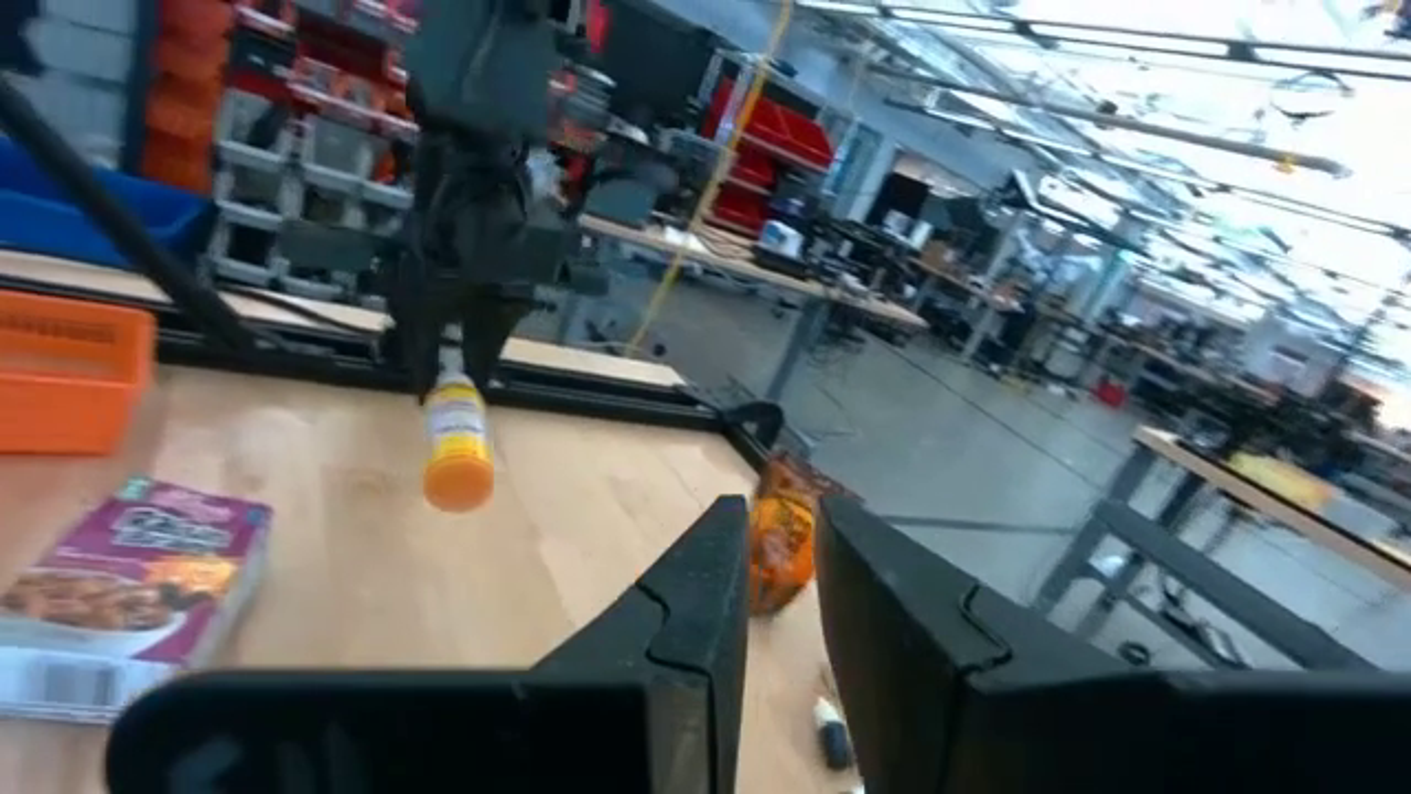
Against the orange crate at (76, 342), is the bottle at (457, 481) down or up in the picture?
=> down
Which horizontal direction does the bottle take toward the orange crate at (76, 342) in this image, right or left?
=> left
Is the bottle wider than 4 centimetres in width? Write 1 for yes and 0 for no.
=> 0
